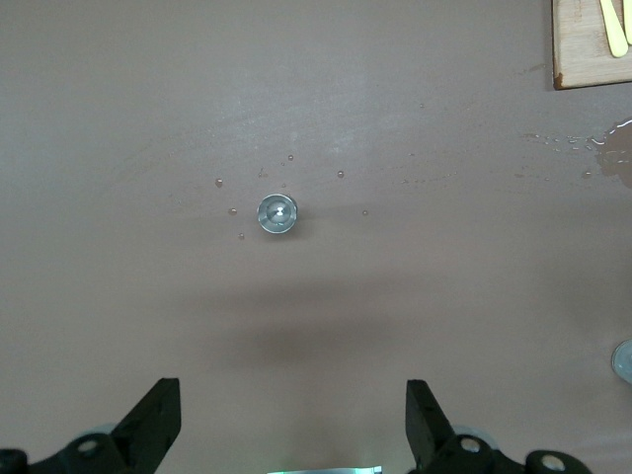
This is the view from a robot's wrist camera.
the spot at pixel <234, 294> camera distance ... 60.0cm.
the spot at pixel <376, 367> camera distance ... 62.3cm.
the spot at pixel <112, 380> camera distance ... 61.8cm.
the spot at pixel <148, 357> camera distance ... 61.3cm.
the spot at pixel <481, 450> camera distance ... 10.1cm.
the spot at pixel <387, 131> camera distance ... 56.7cm.
